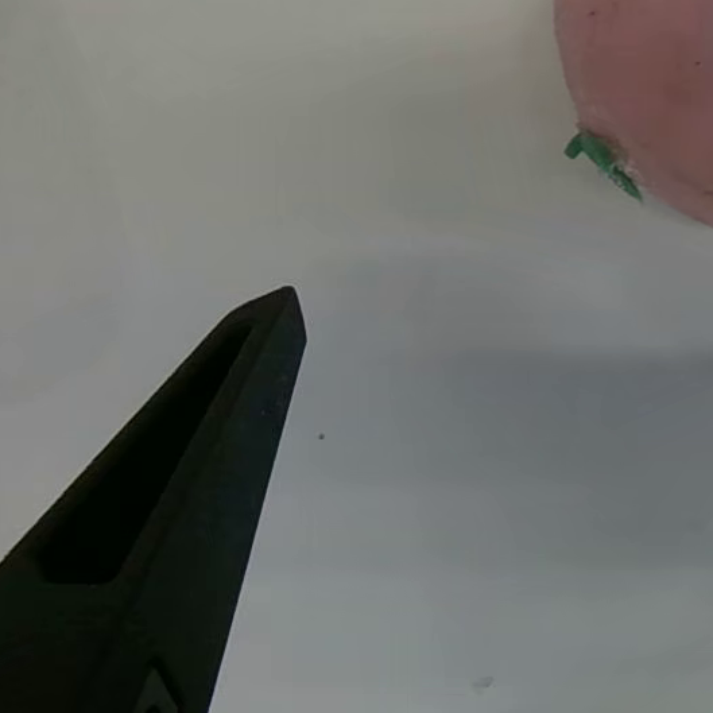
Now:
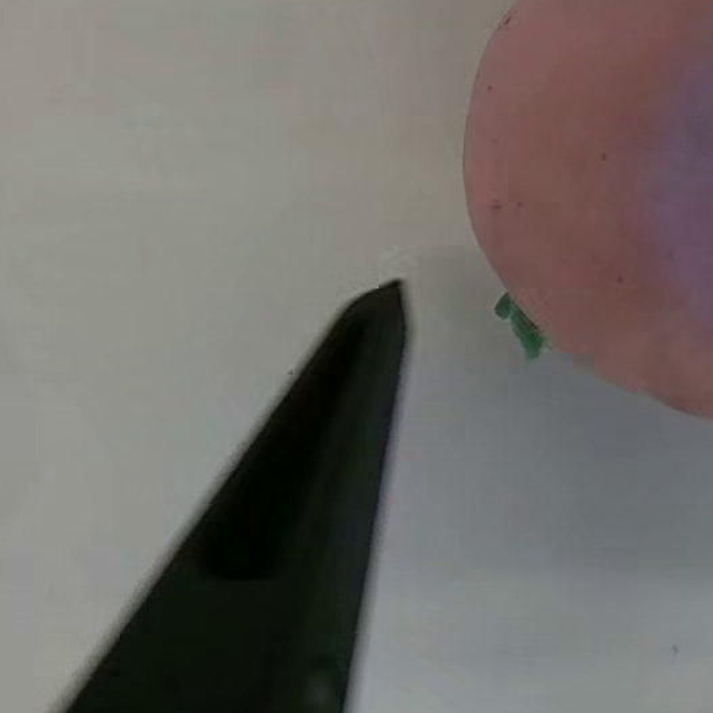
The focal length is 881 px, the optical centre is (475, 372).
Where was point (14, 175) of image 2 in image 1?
[75, 77]
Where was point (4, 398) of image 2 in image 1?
[45, 287]
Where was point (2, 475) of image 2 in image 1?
[35, 363]
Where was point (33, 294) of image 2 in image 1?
[82, 187]
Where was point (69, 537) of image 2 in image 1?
[92, 429]
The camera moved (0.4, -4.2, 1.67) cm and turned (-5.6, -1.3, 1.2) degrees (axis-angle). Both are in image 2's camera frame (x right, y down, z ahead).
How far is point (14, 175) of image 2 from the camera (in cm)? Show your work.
In image 1: (75, 77)
Lens distortion: too large to triangulate
Depth ≈ 16.1 cm
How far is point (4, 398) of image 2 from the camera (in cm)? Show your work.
In image 1: (45, 287)
Lens distortion: too large to triangulate
Depth ≈ 17.9 cm
